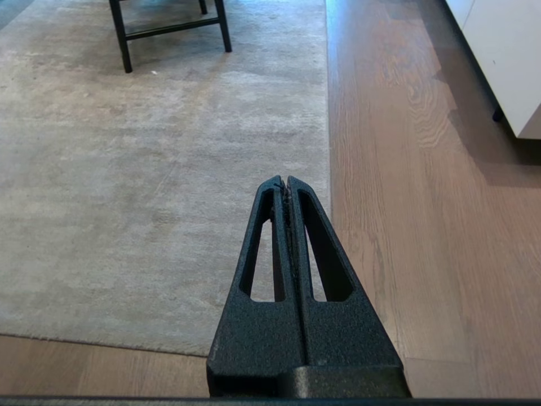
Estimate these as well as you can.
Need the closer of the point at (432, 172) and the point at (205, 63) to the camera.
I'd say the point at (432, 172).

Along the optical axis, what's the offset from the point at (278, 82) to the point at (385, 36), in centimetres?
21 centimetres behind.

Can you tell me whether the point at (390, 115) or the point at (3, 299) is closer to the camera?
The point at (3, 299) is in front.

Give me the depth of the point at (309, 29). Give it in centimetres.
About 157 centimetres.

